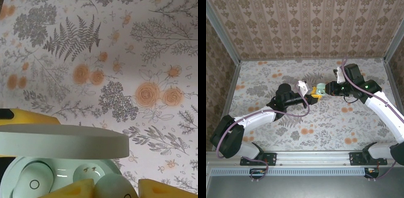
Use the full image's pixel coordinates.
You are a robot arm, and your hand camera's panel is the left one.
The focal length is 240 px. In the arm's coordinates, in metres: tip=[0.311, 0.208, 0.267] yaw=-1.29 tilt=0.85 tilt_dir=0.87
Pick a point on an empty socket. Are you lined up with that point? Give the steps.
Empty socket: pixel (89, 173)
Where the gripper would land if it went straight down: (116, 189)
Error right in the image ≈ -0.018 m
Error up in the image ≈ 0.006 m
Image right, in the arm's axes = (cos(yaw), sin(yaw)) = (cos(-1.29), sin(-1.29)) = (0.277, -0.961)
Image up, in the arm's axes = (-sin(yaw), cos(yaw)) = (0.961, 0.277)
Move = error right × image right + error up × image up = -0.018 × (0.277, -0.961) + 0.006 × (0.961, 0.277) = (0.001, 0.019) m
Target = tip + move = (0.311, 0.208) + (0.001, 0.019) = (0.312, 0.227) m
Distance to move = √(0.001² + 0.019²) = 0.019 m
Lined up (within 0.02 m)? 0.019 < 0.02, so yes
